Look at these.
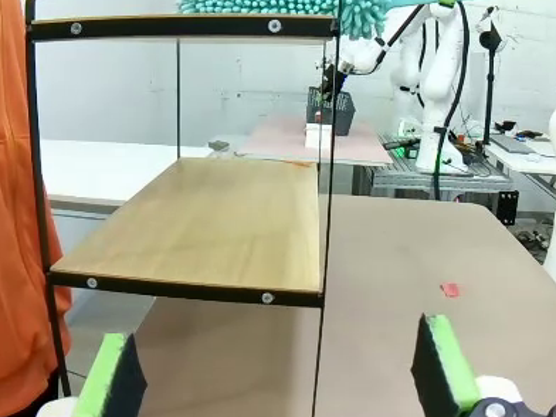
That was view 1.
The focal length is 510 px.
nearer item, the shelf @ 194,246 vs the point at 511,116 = shelf @ 194,246
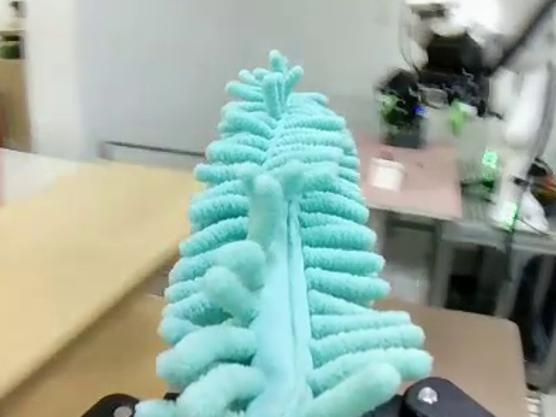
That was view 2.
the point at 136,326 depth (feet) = 1.9
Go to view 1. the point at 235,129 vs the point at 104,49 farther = point at 235,129
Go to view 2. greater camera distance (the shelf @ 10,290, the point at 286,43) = point at 286,43
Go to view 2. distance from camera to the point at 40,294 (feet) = 1.0
